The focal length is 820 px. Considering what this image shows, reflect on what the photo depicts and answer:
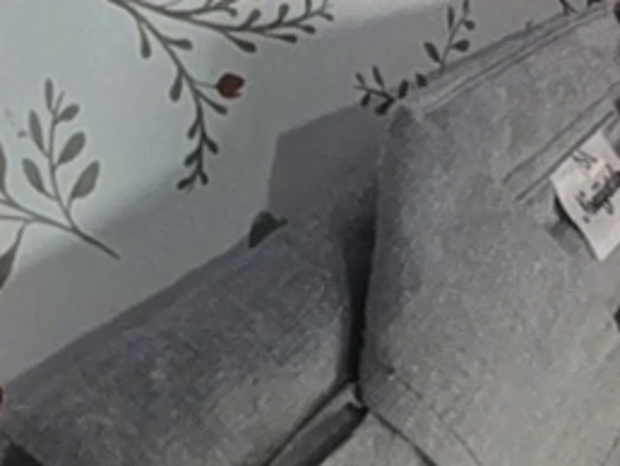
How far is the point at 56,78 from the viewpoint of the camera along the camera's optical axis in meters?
0.132

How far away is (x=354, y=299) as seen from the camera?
0.485 ft

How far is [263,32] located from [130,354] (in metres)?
0.072

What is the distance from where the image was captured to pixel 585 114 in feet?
0.640

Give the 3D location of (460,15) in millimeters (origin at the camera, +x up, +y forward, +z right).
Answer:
(55, 206, 40)

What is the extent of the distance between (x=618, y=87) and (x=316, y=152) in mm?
95

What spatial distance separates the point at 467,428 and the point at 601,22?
0.122 m

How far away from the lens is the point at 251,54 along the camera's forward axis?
16.0 cm

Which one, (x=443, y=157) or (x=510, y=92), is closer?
(x=443, y=157)

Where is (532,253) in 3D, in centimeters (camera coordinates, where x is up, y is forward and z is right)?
(-0.5, 16.4, 4.5)

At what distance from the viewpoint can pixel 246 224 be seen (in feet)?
0.527

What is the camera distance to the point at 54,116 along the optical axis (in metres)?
0.132

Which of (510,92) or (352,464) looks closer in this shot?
(352,464)

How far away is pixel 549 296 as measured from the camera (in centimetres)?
16.8

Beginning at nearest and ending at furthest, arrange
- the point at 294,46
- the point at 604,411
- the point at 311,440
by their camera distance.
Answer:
the point at 311,440, the point at 294,46, the point at 604,411

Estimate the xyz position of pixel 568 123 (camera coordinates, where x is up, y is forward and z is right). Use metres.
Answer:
(0.024, 0.188, 0.062)

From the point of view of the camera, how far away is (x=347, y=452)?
0.138m

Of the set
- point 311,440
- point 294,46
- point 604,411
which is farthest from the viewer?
point 604,411

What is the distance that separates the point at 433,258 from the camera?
147mm

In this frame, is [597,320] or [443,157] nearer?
[443,157]

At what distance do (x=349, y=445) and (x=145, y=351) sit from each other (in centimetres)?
3.9

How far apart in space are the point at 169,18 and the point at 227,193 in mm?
35
